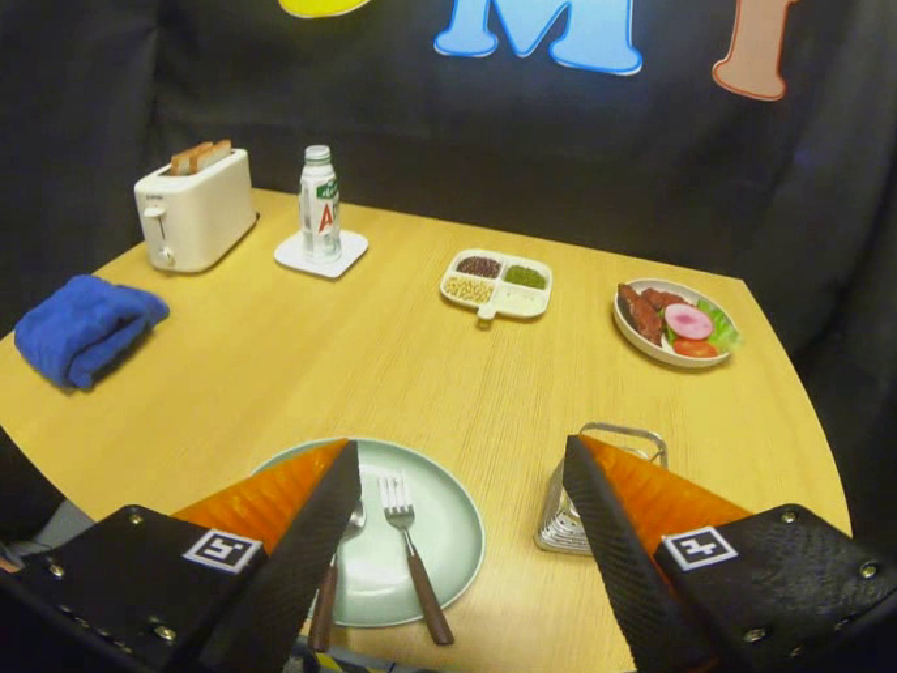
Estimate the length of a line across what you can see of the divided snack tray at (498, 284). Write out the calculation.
Actual span ≈ 15.3 cm
Opposite edges: (443, 275), (550, 299)
Span in the image = √((550 - 443)² + (299 - 275)²) = 110 px
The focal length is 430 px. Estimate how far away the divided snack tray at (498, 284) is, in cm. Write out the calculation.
Distance = focal length · actual span / span in the image = 430 · 15.3 / 110 = 59.8 cm
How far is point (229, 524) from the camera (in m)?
0.074
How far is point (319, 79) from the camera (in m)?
0.664
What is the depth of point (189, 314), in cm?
48.3
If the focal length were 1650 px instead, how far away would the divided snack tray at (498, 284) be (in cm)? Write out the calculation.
Distance = focal length · actual span / span in the image = 1650 · 15.3 / 110 = 229.5 cm
